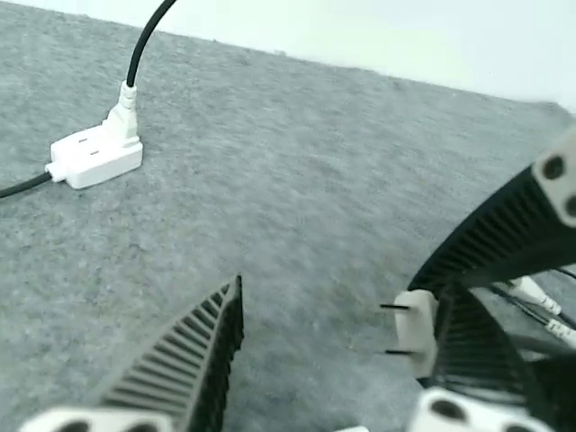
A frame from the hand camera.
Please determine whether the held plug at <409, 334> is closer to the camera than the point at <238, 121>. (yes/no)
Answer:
Yes
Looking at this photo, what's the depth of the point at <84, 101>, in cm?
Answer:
30.6 cm
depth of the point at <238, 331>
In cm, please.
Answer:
11.2 cm
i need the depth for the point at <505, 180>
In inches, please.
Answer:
17.8 in
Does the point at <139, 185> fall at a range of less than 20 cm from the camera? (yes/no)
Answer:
No
